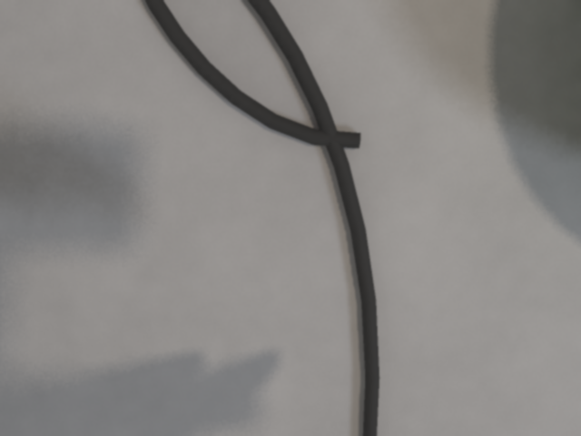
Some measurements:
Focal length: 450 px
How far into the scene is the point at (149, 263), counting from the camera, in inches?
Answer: 7.6 inches, roughly.
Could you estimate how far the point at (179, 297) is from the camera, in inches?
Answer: Roughly 7.7 inches.
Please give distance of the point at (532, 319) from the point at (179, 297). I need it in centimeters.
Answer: approx 15.4 centimeters
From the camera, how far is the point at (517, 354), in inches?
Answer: Depth: 7.8 inches.
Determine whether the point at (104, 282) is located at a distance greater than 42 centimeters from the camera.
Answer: No.
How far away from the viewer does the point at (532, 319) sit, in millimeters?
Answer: Estimated at 195 millimeters.
